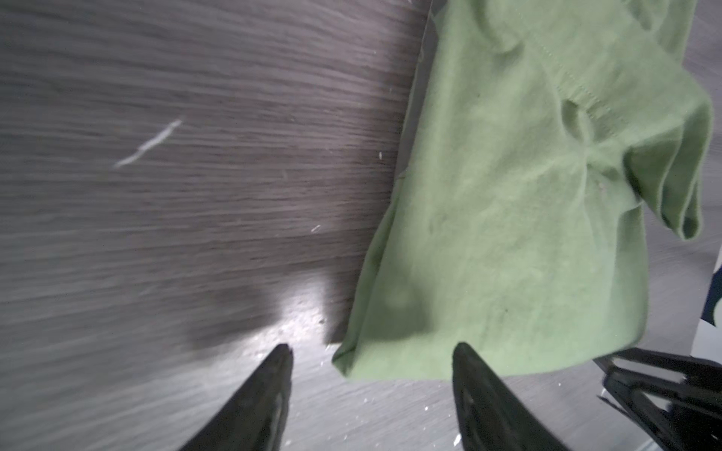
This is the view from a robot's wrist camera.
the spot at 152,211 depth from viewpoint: 83mm
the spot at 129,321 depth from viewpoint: 86mm
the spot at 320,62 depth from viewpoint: 96mm
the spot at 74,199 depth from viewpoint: 75mm
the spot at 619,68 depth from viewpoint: 133mm
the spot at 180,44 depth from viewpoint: 78mm
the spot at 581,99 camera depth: 130mm
